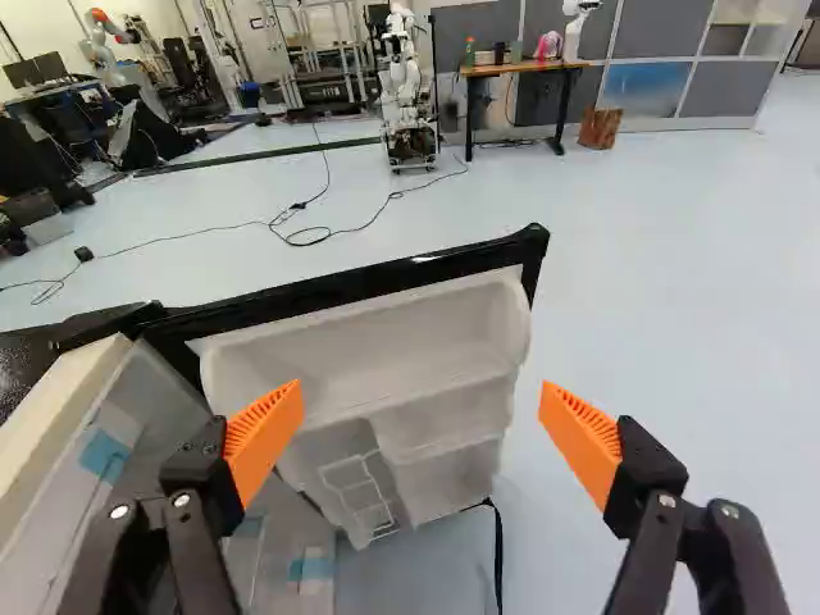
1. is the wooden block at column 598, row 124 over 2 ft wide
No
